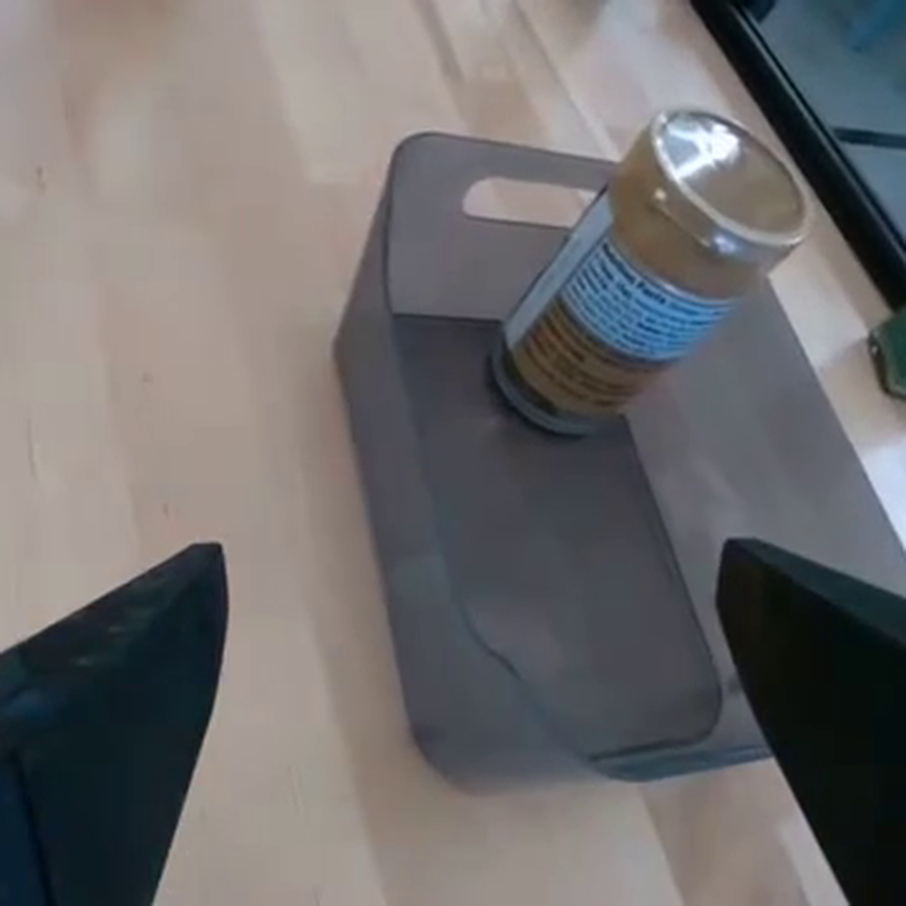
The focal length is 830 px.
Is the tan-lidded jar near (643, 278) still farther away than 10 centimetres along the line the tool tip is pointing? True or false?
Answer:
true
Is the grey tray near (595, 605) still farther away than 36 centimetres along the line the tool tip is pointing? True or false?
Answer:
false
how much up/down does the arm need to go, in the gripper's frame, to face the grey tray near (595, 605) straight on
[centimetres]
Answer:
9.8 centimetres down
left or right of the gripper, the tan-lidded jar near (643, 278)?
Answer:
right
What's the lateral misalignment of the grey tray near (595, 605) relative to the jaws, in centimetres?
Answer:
6.3 centimetres to the right
